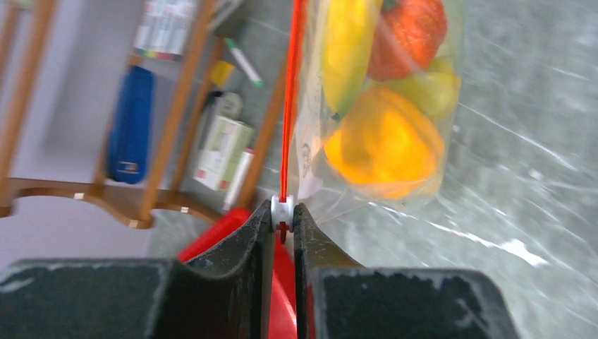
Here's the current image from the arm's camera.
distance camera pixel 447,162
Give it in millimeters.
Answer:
The camera is separated from pixel 447,162 by 359 millimeters.
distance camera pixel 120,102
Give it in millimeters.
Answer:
The camera is separated from pixel 120,102 by 395 millimeters.
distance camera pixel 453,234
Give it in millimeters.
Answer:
The camera is separated from pixel 453,234 by 348 millimeters.
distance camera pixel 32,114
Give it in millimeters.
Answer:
The camera is separated from pixel 32,114 by 419 millimeters.
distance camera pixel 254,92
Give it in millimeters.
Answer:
The camera is separated from pixel 254,92 by 510 millimeters.
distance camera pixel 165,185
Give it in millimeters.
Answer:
The camera is separated from pixel 165,185 by 584 millimeters.
